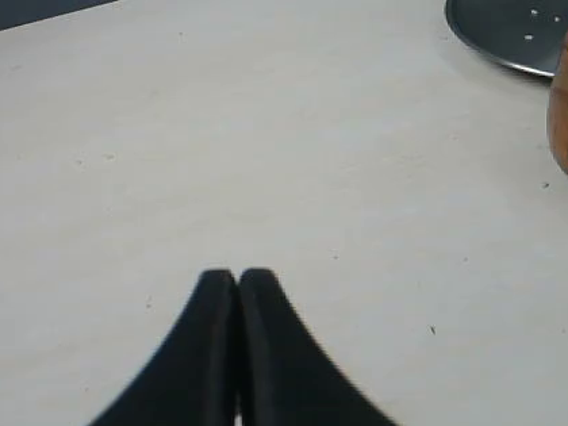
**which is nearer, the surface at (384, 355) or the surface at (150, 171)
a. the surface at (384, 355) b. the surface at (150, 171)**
a. the surface at (384, 355)

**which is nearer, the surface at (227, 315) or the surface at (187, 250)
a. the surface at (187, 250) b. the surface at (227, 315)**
b. the surface at (227, 315)

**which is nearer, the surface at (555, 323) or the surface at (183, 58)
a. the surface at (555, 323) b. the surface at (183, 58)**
a. the surface at (555, 323)

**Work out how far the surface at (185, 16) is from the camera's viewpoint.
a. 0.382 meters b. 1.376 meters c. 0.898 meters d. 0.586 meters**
d. 0.586 meters

